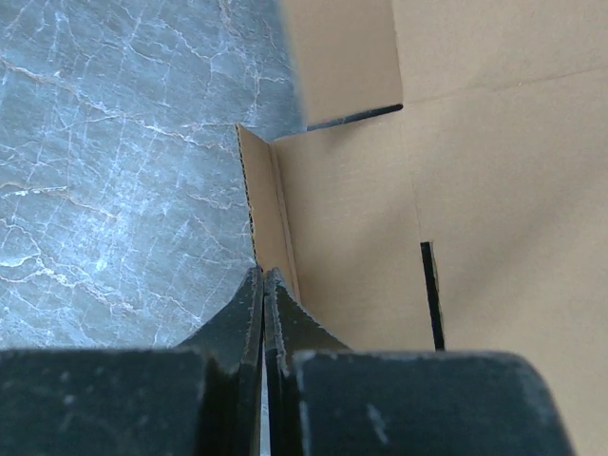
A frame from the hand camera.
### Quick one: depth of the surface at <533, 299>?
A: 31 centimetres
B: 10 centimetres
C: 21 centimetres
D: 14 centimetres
C: 21 centimetres

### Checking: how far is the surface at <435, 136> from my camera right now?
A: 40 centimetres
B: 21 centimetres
B: 21 centimetres

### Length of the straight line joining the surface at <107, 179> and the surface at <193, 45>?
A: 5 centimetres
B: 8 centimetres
B: 8 centimetres

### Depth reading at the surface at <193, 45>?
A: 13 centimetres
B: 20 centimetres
B: 20 centimetres

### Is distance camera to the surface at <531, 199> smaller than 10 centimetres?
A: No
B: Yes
A: No

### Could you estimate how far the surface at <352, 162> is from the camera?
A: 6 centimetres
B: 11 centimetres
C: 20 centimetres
C: 20 centimetres

